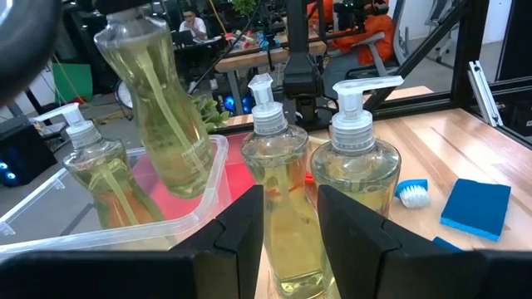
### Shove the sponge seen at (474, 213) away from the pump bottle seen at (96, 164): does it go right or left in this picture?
right

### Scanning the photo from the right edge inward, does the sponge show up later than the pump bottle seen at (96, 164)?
no

